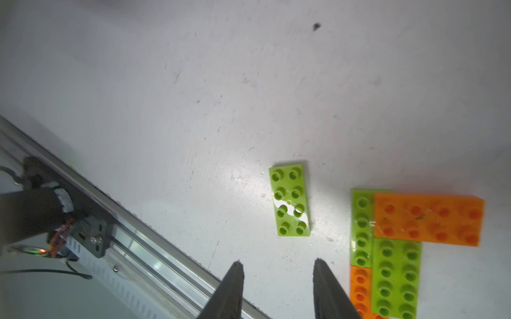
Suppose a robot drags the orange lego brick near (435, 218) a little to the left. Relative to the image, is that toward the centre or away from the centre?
toward the centre
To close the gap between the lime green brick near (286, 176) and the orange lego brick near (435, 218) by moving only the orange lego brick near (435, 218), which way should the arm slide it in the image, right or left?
left
